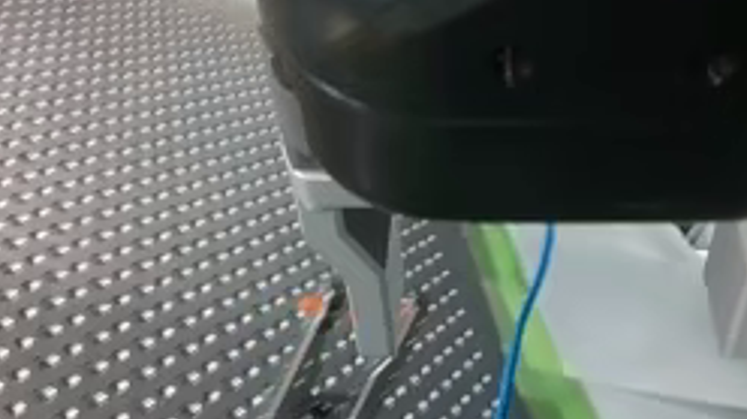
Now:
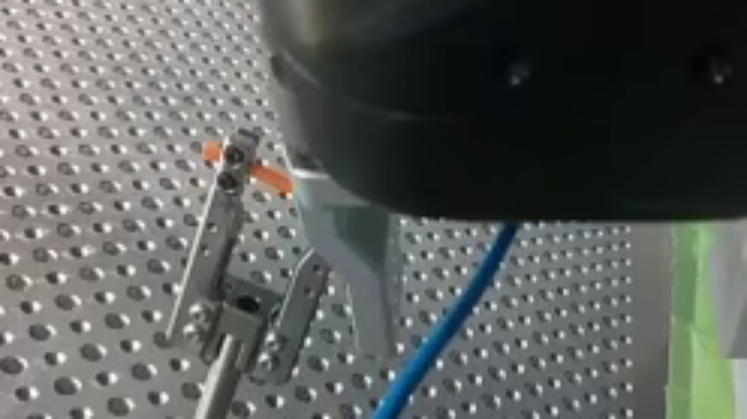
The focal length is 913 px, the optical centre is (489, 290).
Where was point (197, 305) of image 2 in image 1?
out of view
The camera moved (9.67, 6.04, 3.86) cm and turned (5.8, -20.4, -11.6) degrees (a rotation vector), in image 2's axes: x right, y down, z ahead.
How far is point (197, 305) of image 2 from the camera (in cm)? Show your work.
Match in image 1: out of view, so can't triangulate
Estimated depth ≈ 22.2 cm
